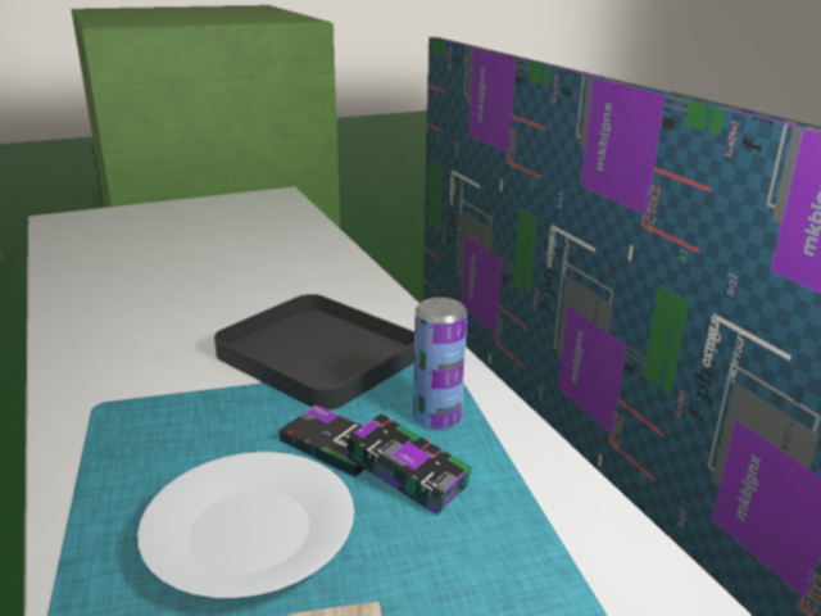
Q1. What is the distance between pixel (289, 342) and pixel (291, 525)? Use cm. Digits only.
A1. 34

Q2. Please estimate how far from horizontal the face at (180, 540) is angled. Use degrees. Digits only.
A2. 24

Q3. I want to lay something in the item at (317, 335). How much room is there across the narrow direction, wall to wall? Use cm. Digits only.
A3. 17

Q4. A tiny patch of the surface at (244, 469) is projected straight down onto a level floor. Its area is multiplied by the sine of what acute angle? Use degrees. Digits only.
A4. 68

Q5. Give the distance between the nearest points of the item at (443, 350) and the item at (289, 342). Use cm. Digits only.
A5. 7

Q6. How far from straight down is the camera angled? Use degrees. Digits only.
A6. 64

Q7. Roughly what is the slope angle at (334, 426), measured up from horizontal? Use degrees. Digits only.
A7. 0

